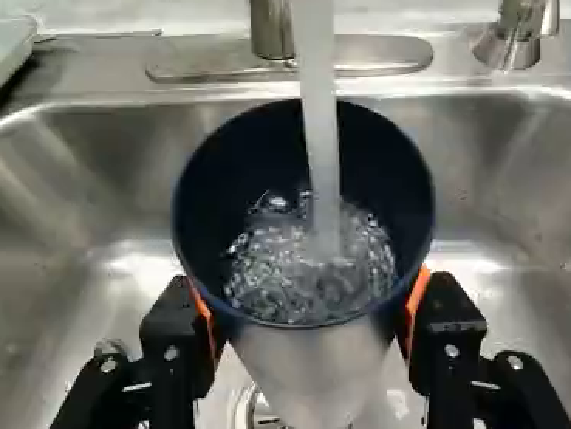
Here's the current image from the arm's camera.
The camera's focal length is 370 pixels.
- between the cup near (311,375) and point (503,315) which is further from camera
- point (503,315)
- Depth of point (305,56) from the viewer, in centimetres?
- 10.3 centimetres
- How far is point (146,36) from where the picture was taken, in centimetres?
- 38.7 centimetres
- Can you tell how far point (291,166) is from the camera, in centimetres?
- 14.7 centimetres
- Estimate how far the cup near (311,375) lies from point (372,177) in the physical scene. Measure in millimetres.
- 72 millimetres
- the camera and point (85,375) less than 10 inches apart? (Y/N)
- Y
